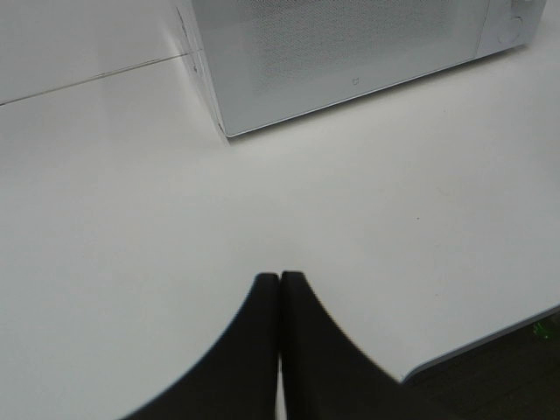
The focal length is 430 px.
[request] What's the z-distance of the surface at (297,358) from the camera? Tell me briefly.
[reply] The distance between the lens and the surface at (297,358) is 3.1 in.
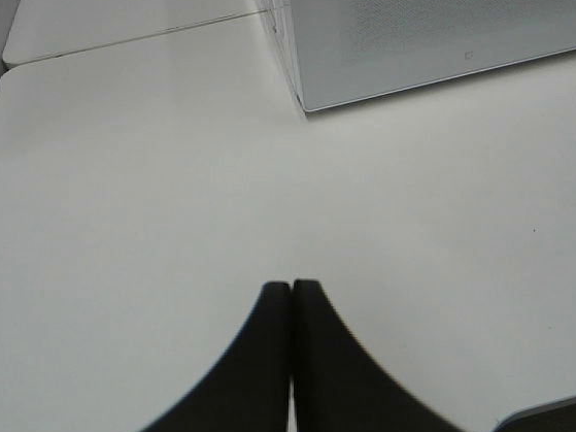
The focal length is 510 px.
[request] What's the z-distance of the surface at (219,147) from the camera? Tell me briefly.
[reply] The distance between the lens and the surface at (219,147) is 21.1 in.
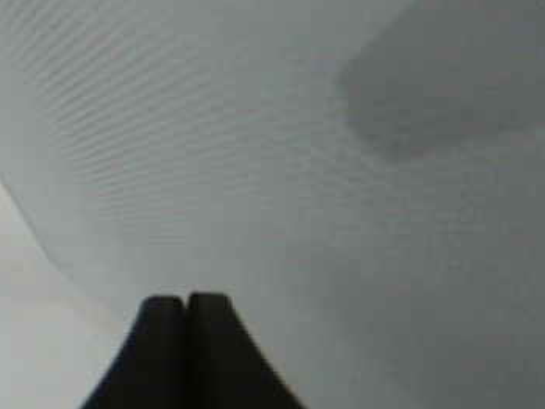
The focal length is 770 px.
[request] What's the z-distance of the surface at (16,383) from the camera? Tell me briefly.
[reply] The distance between the lens and the surface at (16,383) is 11.9 in.
